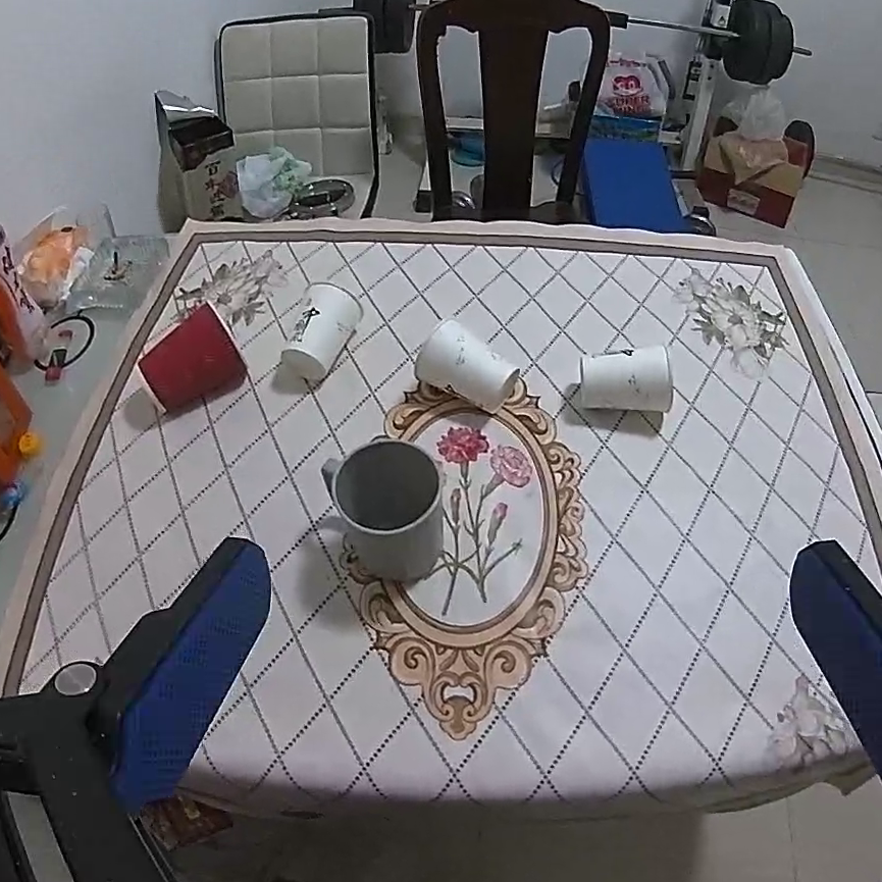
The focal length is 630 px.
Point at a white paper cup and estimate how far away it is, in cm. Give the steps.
Position in the image: (451, 359)
Endpoints: (424, 343), (511, 387)
Apparent size = √((511 − 424)² + (387 − 343)²) = 97 px
Physical size ≈ 9.6 cm
Distance = focal length × physical size / apparent size = 630 × 9.6 / 97 = 62.4 cm
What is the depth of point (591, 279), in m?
0.81
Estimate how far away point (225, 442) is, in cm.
59.1
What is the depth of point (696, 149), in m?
2.32
